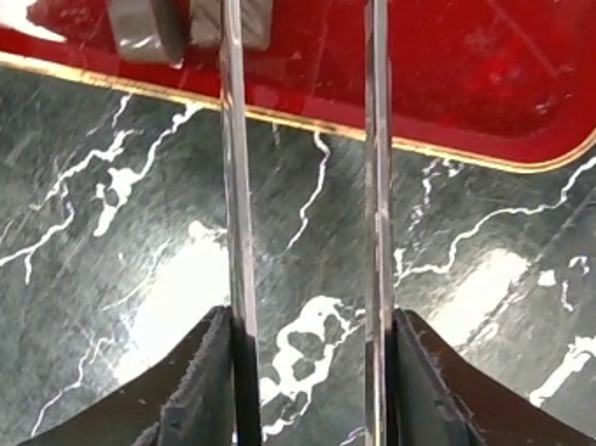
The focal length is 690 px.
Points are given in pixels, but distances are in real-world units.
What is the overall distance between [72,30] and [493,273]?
0.571 feet

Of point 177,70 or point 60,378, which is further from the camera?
point 60,378

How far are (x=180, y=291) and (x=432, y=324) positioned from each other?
3.85 inches

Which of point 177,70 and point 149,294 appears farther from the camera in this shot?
point 149,294

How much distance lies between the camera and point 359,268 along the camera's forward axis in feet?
0.846

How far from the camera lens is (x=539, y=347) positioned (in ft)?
0.892

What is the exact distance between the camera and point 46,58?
0.705ft

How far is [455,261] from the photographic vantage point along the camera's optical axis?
26.0 cm

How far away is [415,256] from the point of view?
0.258 metres

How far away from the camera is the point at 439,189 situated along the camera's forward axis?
0.252 m

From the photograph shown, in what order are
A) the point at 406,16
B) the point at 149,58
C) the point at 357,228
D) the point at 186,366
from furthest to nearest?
the point at 357,228, the point at 406,16, the point at 149,58, the point at 186,366

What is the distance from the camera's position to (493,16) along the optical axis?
23.4cm

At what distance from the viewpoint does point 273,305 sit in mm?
260

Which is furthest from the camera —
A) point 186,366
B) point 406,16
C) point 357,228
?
point 357,228

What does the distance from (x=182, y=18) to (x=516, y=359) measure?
18.1 centimetres

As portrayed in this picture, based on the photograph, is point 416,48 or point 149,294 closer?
point 416,48

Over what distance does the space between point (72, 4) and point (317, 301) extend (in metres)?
0.133

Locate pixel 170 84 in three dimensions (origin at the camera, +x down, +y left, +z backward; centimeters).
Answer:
(-4.4, 4.0, -21.9)

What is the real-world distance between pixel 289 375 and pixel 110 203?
0.094 m

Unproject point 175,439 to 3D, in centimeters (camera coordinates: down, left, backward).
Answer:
(2.7, 1.5, -8.5)

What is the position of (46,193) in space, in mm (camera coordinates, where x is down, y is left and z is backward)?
(-10, 88, -243)

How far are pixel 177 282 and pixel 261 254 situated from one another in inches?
1.29

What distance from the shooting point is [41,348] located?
0.258 meters
